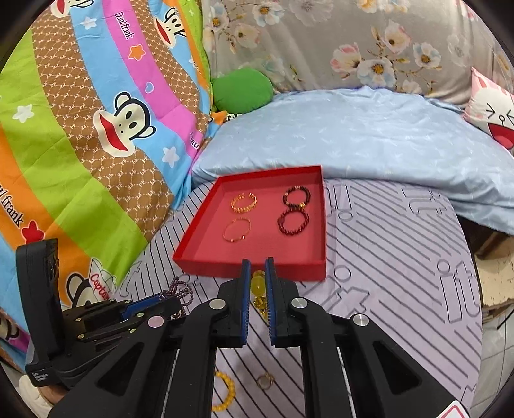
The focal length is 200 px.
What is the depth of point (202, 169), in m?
0.564
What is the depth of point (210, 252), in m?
0.359
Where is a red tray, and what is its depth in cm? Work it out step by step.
Position in the image: (202, 253)
Edges: (190, 223), (325, 223)
Apparent span = 325 - 190 = 135 px
True span ≈ 24.8 cm
Depth = focal length · true span / apparent span = 200 · 24.8 / 135 = 36.7 cm
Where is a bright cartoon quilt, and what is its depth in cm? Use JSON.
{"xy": [106, 119], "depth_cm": 36.6}
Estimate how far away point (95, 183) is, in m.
0.348
